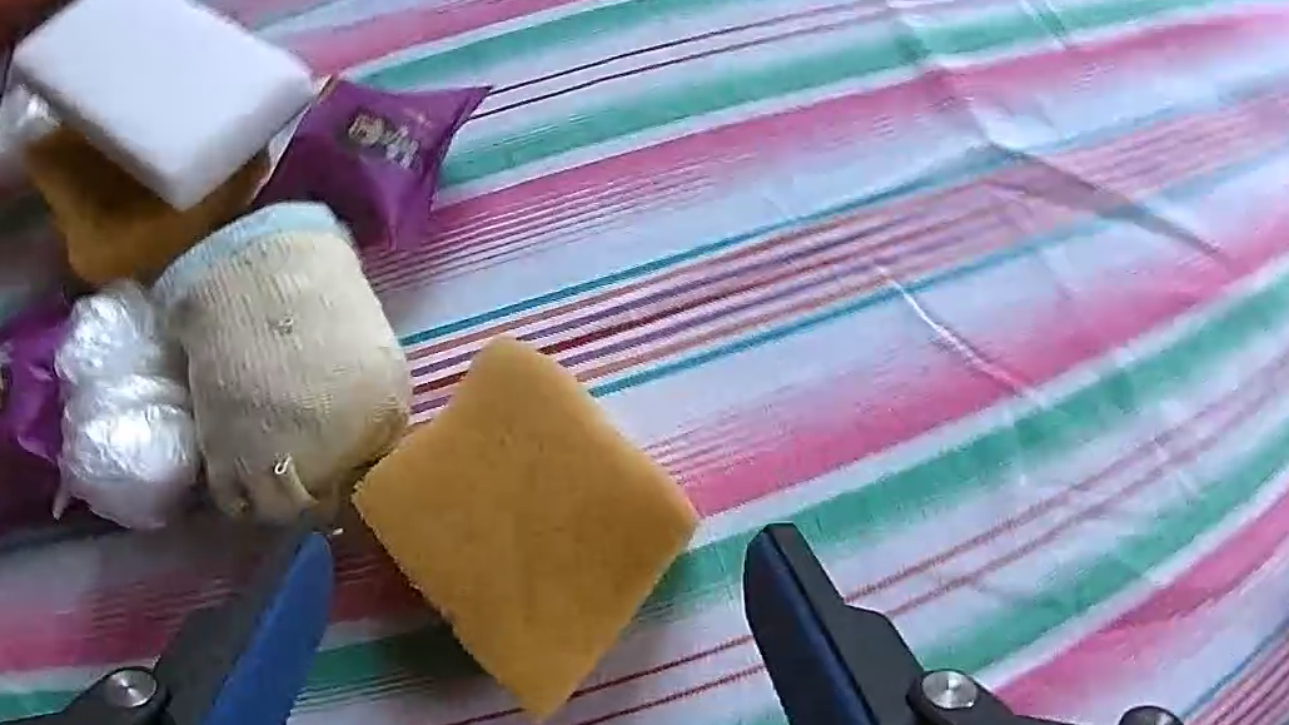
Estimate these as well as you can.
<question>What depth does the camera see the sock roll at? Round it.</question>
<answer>0.17 m</answer>
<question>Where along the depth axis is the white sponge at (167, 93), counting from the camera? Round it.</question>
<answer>0.20 m</answer>
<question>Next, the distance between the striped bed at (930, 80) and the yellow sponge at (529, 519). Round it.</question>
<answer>0.20 m</answer>
